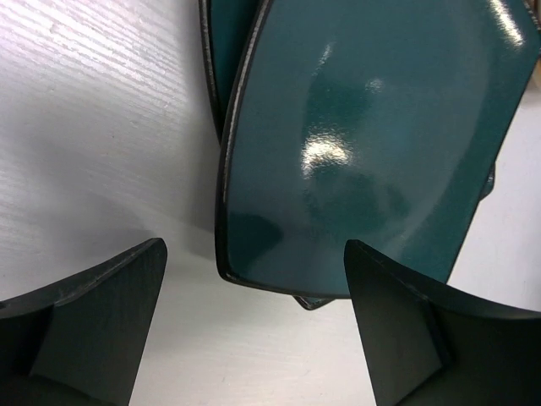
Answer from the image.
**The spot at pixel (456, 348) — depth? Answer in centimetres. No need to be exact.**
~6 cm

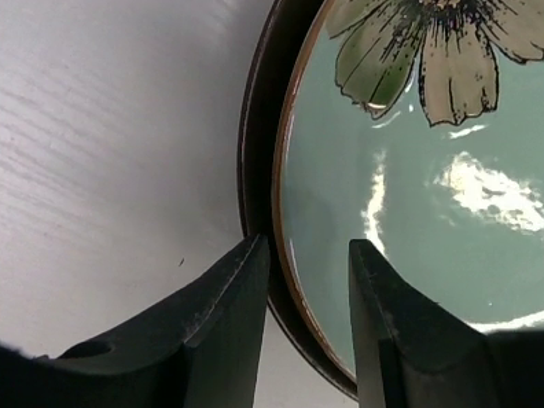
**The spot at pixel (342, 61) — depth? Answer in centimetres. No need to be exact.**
~16 cm

